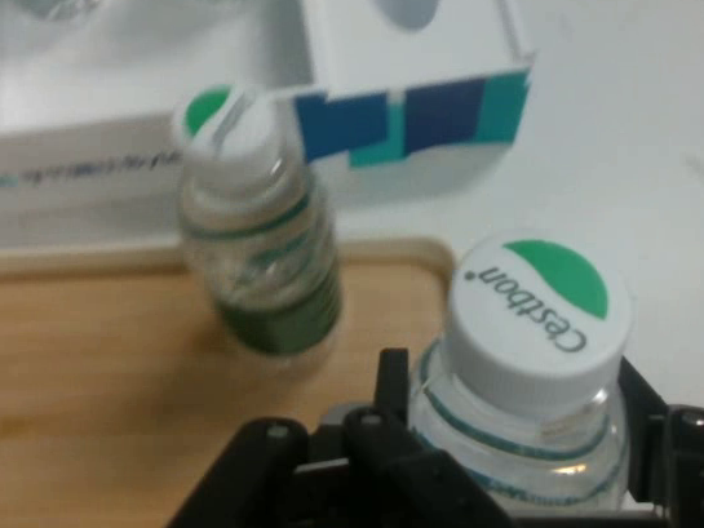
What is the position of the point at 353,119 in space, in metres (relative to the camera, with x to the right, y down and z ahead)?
(0.001, -0.074, 0.396)

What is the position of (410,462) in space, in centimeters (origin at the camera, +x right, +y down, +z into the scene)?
(0.8, 2.8, 11.2)

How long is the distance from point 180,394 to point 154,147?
4.88 inches

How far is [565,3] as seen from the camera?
0.478 m

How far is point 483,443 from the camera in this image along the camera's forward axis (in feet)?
0.498

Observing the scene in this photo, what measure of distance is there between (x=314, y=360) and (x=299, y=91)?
5.18 inches

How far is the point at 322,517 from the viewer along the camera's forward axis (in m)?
0.134

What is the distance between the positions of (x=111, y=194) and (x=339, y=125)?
0.132 meters

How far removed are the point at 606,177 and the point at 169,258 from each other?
0.242m

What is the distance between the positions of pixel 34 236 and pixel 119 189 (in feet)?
0.181

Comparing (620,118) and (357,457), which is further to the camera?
(620,118)

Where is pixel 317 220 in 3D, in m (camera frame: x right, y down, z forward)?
(-0.013, -0.016, 0.283)

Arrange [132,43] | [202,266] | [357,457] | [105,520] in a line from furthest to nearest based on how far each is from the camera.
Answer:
1. [132,43]
2. [105,520]
3. [202,266]
4. [357,457]

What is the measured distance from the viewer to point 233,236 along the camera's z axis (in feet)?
0.862

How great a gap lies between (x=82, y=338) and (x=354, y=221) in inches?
6.07

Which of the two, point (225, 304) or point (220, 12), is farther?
point (220, 12)

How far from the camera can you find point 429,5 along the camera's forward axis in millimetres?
391

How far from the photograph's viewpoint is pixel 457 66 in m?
0.377

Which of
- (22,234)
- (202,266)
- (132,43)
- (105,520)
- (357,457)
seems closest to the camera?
(357,457)

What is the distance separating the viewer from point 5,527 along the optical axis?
37.5 centimetres

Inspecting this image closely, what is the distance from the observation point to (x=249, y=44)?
0.477m

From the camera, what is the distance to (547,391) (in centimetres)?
13.9
